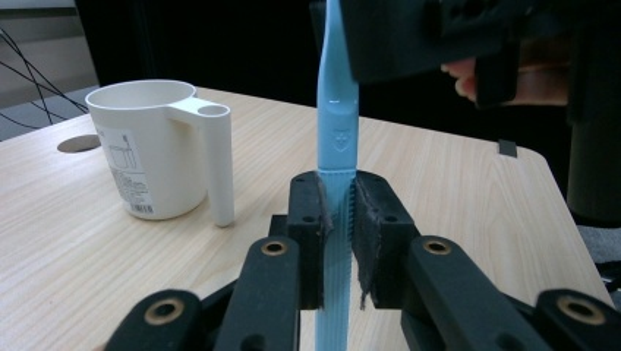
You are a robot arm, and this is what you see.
The estimated width of the mug is 9.1 cm.
The camera is separated from the blue toothbrush by 7.8 cm.
